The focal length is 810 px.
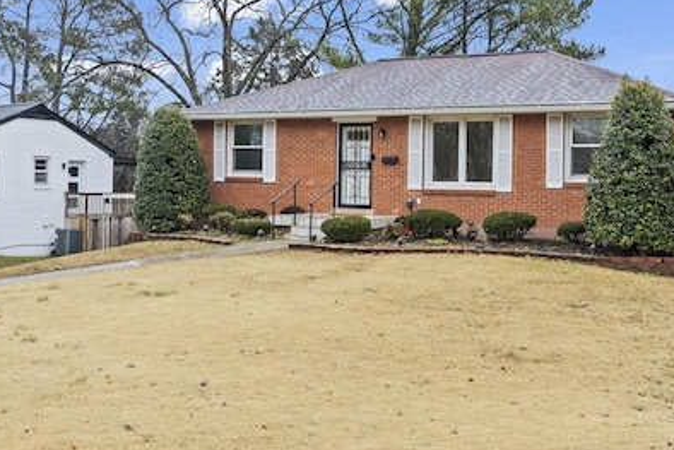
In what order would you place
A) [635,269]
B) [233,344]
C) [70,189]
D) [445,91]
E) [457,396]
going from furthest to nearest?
[70,189]
[445,91]
[635,269]
[233,344]
[457,396]

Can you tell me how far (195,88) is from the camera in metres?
35.7

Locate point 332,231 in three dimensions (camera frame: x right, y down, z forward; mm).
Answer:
(-81, 128, 15934)

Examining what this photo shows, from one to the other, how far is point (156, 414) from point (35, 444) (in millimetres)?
910

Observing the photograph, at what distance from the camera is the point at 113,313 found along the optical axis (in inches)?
402

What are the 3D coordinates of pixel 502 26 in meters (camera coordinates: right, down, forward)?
(6.47, -7.78, 31.22)

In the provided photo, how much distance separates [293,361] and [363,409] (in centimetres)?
161

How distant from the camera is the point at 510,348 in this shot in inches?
340

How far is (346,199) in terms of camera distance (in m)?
19.3

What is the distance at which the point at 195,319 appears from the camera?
9726mm

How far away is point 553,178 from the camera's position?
16.6 m

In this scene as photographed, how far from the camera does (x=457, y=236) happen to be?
16.6 m

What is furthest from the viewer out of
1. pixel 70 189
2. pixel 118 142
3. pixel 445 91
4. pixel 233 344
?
pixel 118 142

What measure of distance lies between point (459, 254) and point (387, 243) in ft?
6.53

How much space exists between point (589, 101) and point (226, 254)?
7774mm

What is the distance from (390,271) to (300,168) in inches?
279

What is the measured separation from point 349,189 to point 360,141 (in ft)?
3.84

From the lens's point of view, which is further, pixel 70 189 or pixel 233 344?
pixel 70 189

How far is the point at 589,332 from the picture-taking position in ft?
31.3

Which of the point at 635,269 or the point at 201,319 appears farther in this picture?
the point at 635,269

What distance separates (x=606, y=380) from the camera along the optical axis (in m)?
7.59

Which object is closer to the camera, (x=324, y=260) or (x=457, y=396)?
(x=457, y=396)

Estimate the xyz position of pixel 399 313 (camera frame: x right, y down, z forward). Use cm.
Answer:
(78, 111, 1018)
